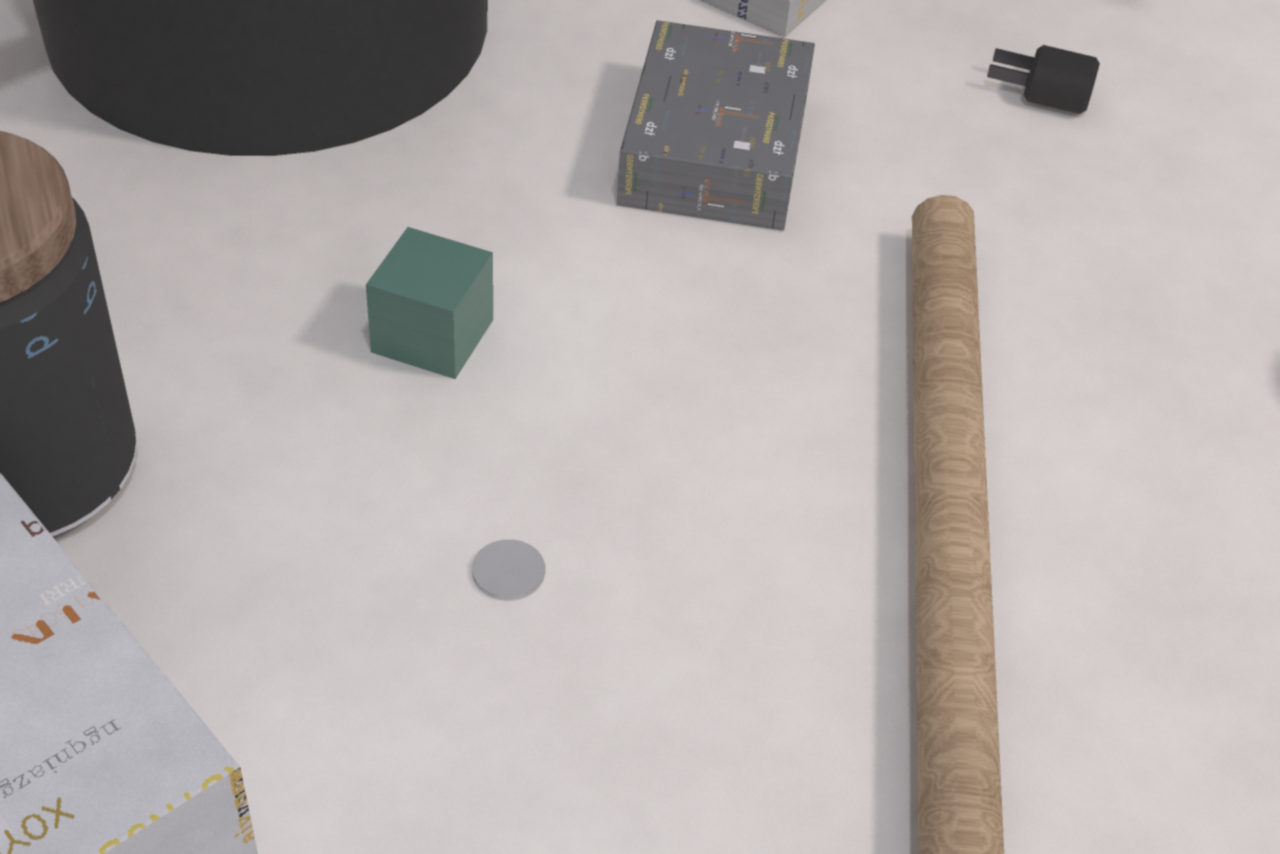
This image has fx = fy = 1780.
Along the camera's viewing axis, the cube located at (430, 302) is 62.9 centimeters out.
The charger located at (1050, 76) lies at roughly 77.0 centimeters from the camera.
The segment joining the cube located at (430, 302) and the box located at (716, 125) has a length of 15.6 centimeters.
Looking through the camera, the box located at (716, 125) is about 71.5 centimeters away.
